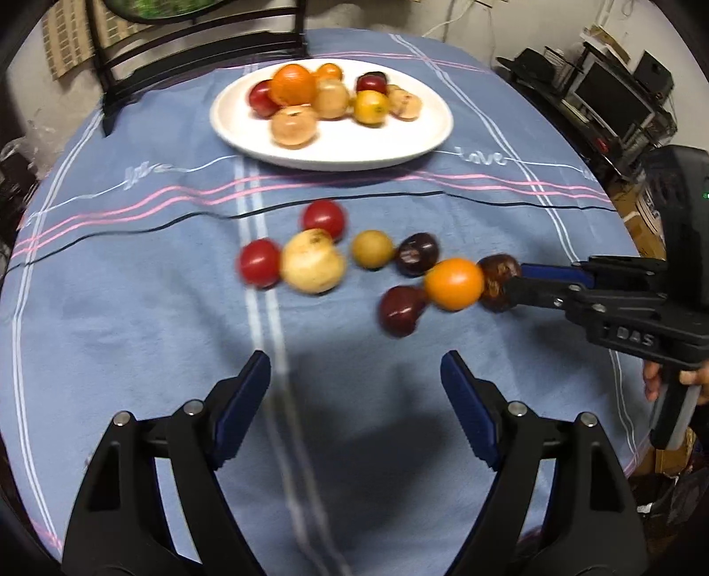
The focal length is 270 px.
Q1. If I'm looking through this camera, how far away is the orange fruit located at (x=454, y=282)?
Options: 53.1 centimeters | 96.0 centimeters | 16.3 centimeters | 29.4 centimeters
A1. 16.3 centimeters

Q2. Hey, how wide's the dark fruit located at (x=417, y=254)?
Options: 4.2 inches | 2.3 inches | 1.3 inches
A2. 1.3 inches

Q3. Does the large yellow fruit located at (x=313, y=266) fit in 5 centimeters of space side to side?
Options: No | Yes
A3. Yes

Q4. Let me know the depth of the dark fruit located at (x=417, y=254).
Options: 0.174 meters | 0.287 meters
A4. 0.174 meters

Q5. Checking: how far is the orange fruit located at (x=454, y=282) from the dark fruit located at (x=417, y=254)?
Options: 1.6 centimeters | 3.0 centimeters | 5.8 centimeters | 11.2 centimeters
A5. 3.0 centimeters

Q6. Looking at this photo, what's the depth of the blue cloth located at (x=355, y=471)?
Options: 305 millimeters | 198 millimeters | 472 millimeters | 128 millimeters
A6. 128 millimeters

